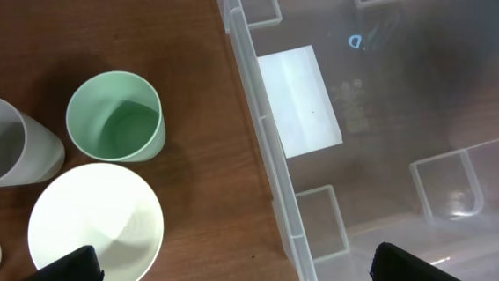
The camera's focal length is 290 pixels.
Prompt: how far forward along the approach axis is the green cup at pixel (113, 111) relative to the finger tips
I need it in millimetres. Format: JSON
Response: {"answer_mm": 215}

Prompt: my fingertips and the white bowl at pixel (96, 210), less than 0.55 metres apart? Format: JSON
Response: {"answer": true}

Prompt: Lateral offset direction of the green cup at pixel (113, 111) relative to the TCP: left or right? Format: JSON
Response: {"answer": "left"}

